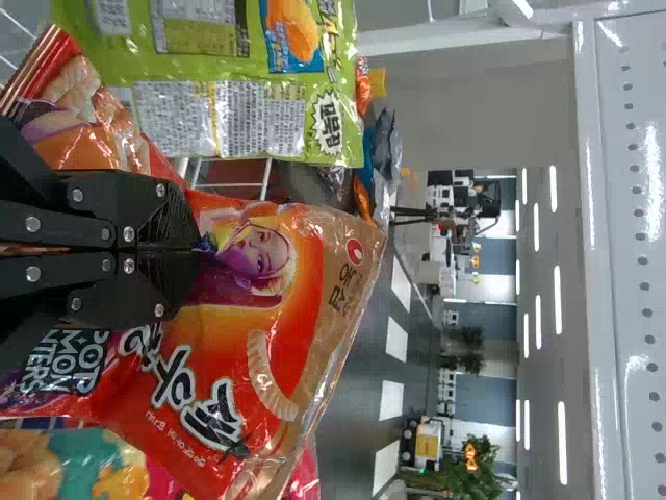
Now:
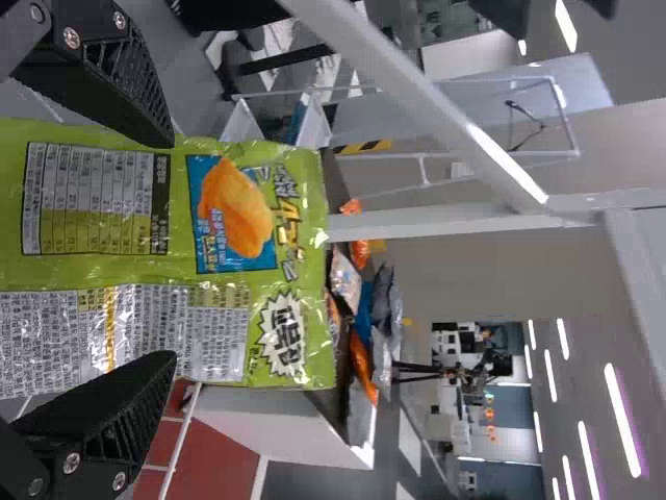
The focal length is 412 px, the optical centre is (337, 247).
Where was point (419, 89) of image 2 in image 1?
out of view
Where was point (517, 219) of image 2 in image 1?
[507, 32]
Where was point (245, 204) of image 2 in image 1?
[299, 18]
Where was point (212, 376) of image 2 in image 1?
[281, 151]
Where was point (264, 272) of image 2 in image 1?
[315, 74]
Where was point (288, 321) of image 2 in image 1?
[331, 114]
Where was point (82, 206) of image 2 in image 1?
[190, 16]
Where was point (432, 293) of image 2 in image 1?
[431, 142]
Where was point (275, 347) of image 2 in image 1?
[322, 133]
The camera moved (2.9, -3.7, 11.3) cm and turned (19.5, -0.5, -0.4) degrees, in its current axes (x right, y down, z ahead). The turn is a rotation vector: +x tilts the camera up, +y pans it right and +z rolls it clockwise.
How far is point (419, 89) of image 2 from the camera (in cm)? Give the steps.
Same point in image 1: out of view, so can't triangulate
Depth ≈ 20.0 cm
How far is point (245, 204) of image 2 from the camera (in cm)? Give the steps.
Same point in image 1: (299, 18)
Lens distortion: small
Corrected for the turn = (299, 18) rotated by (-19.5, 0.5, 0.4) degrees = (308, 177)
Disparity in x = 308 − 245 = 63 px
Pixels from centre = 308 − 337 = -29 px
Depth = (focal length × move right − pixels from centre × move ahead) / disparity = (412 × 2.9 − (-29) × 11.3) / 63 = (1194.8 − (-327.7)) / 63 = 1522.5 / 63 = 24.2 cm
